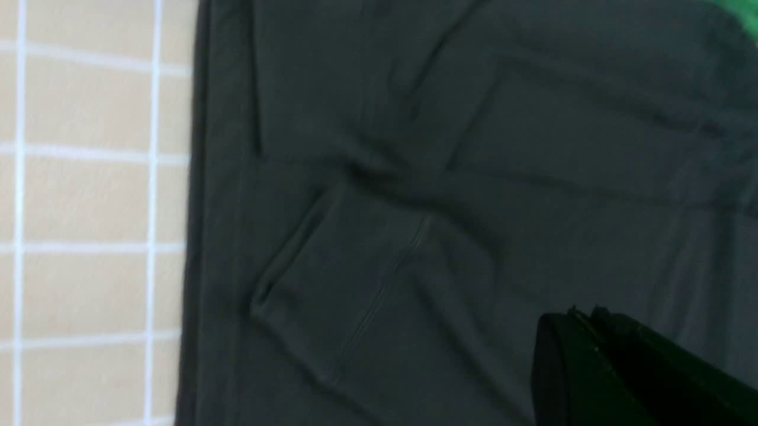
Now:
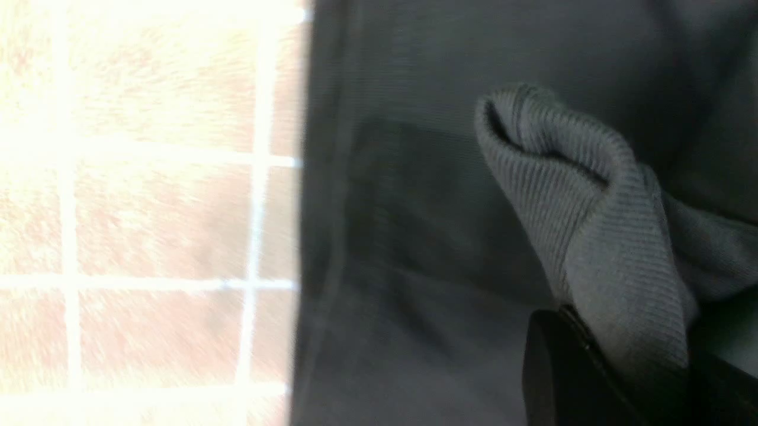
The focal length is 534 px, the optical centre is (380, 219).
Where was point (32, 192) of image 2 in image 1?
out of view
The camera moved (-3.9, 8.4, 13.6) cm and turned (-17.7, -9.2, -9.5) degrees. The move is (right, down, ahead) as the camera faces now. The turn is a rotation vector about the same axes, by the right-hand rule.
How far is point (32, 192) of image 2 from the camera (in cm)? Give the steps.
In image 1: out of view, so can't triangulate
Depth by eye: about 14.1 cm
